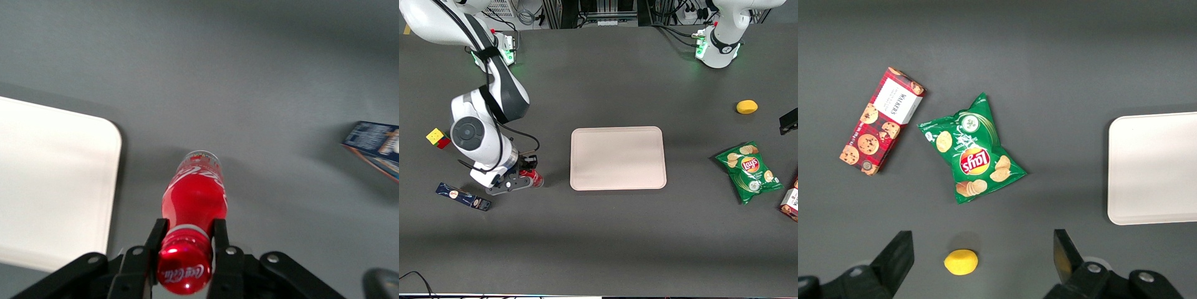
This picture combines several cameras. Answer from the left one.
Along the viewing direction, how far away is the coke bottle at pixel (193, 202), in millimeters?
161 millimeters.

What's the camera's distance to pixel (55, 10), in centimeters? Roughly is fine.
33 centimeters.

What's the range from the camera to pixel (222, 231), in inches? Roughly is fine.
5 inches.

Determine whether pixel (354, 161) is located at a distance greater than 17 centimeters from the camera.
Yep.

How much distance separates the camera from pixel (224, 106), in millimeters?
349 millimeters.

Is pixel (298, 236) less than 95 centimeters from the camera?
Yep.

